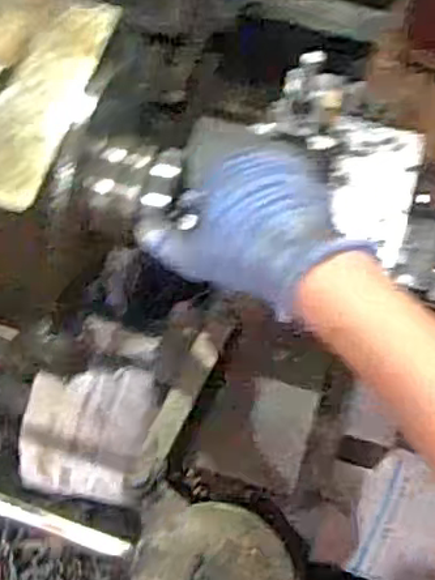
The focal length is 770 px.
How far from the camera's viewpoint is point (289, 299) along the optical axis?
41.6 cm

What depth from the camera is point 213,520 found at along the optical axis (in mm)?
487

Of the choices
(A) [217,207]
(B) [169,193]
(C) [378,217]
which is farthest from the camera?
(C) [378,217]

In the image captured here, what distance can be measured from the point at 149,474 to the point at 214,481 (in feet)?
0.160

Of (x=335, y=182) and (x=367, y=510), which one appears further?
(x=367, y=510)

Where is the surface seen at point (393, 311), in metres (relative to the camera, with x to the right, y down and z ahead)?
(0.089, 0.012, 0.396)

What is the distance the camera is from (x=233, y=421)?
52.7 cm

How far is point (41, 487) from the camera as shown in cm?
71.5

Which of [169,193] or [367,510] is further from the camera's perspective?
[367,510]

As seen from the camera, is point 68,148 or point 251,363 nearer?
point 68,148

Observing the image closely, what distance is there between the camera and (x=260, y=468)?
512 mm

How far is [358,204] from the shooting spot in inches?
22.23

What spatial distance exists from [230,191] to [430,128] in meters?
0.363

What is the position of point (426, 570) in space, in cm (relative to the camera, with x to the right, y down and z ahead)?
(17.2, 23.1, 62.1)

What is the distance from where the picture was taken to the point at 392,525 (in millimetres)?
632

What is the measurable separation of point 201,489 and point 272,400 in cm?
7.7

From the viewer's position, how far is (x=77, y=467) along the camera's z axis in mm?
683

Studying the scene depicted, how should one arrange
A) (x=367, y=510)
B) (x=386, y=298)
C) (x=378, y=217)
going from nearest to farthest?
1. (x=386, y=298)
2. (x=378, y=217)
3. (x=367, y=510)

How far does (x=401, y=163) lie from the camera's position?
22.59 inches

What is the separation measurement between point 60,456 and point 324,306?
37.4cm

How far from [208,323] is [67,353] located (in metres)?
0.176

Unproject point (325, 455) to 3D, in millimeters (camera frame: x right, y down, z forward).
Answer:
(77, 118, 543)

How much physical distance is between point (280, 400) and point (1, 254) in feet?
1.041
